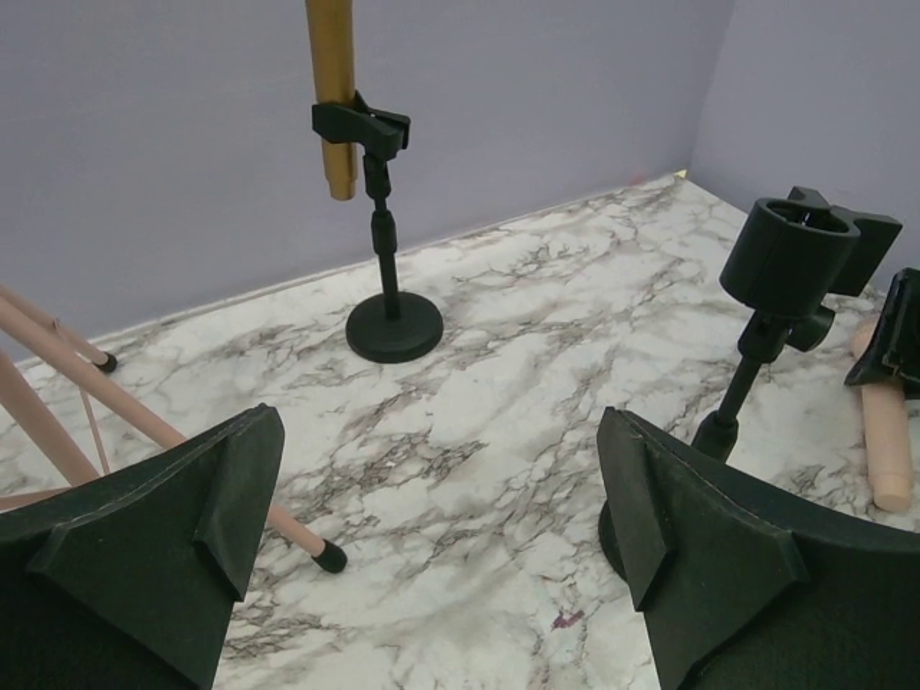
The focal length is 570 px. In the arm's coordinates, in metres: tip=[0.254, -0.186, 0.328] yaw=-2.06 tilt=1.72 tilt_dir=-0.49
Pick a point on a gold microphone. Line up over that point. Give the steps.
Gold microphone: at (337, 92)
Spot straight below the gripper: below the image
Error right in the image: about -0.099 m
Error up in the image: about 0.396 m
Image right, in the arm's axes = (cos(yaw), sin(yaw)) = (cos(-2.06), sin(-2.06)) = (-0.470, -0.883)
Image up, in the arm's axes = (-sin(yaw), cos(yaw)) = (0.883, -0.470)
Move = error right * image right + error up * image up = -0.099 * (-0.470, -0.883) + 0.396 * (0.883, -0.470) = (0.396, -0.099) m
New position = tip + move = (0.254, -0.186) + (0.396, -0.099) = (0.650, -0.285) m
Distance to move = sqrt(0.396^2 + (-0.099)^2) = 0.408 m
Already lined up (within 0.02 m)? 0.408 >= 0.02, so no
